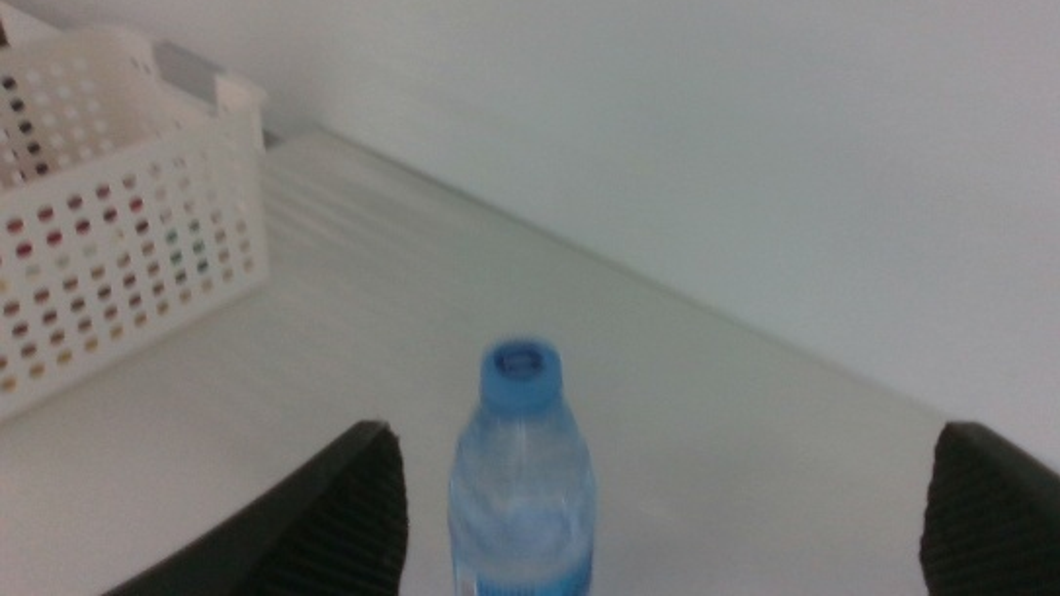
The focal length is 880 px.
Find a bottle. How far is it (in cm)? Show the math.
Location: (522, 475)
Edge pixels: (453, 467), (590, 467)
Size in the image = 590 - 453 = 137 px
Actual size ≈ 5.8 cm
Depth = focal length * actual size / size in the image = 880 * 5.8 / 137 = 37.3 cm
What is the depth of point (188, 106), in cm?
60.8
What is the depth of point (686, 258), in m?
0.632
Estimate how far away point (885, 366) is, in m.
0.576
